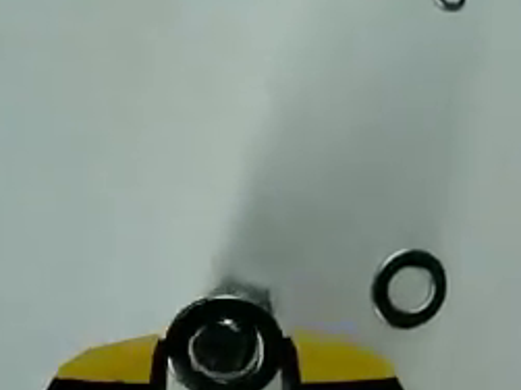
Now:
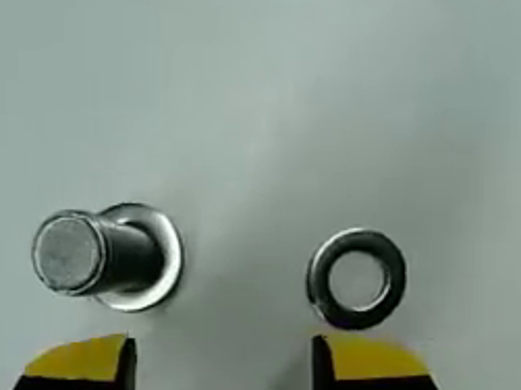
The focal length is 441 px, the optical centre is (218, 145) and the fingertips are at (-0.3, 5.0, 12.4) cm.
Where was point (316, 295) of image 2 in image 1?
[376, 301]
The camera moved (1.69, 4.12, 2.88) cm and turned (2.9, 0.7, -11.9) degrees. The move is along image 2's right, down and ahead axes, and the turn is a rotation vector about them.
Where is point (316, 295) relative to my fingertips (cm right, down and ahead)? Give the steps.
In image 1: (376, 301)
Lens distortion: too large to triangulate
Depth by eye ~ 14.7 cm
Right of the camera ~ 3.5 cm
Down from the camera ~ 5.3 cm
From the fingertips = (right, down, depth) - fingertips = (3.5, 5.3, 14.7) - (-0.3, 5.0, 12.4) = (3.8, 0.3, 2.3) cm
Would the fingertips close on that exact spot? no
